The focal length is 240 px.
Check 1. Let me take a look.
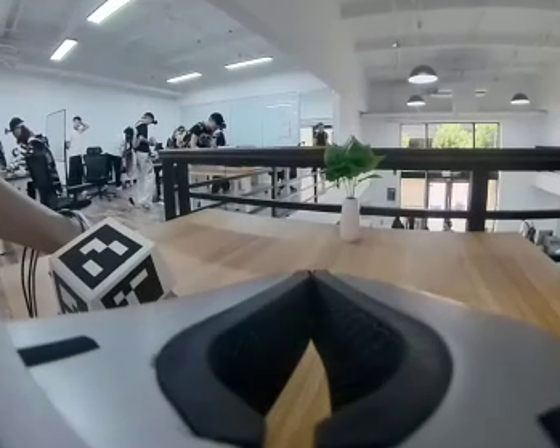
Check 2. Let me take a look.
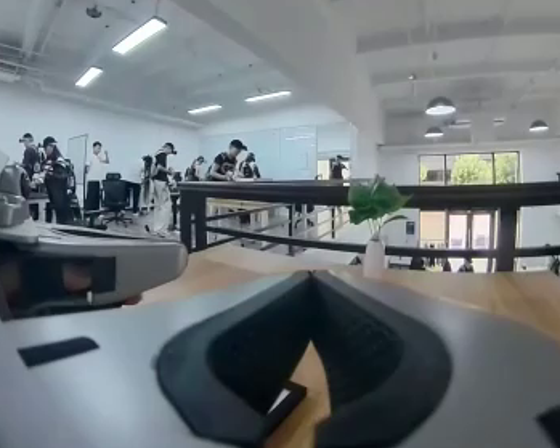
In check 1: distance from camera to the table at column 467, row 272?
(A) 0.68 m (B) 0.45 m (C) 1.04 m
B

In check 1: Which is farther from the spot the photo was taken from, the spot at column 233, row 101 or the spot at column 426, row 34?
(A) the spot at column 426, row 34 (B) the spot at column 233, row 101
B

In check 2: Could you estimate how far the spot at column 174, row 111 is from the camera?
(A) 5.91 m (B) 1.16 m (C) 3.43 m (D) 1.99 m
A

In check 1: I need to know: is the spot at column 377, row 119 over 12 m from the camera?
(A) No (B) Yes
A

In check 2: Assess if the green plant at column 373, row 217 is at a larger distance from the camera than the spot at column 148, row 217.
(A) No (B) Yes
A

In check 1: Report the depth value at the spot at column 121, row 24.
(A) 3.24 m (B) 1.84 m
A

